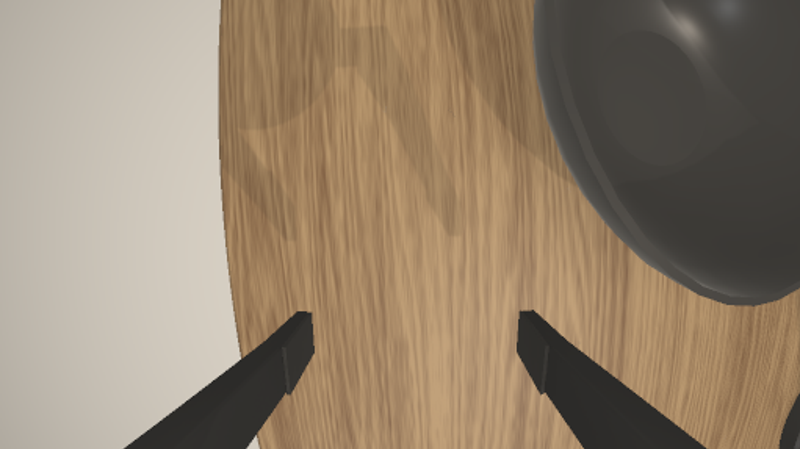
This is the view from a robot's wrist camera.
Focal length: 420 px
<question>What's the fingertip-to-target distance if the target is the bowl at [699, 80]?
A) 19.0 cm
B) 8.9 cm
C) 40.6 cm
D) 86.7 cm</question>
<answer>A</answer>
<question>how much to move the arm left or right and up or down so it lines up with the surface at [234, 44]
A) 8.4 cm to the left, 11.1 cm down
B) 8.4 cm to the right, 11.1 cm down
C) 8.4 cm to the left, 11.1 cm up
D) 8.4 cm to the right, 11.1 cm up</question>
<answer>C</answer>
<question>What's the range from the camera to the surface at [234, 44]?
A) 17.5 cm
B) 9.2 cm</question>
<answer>A</answer>
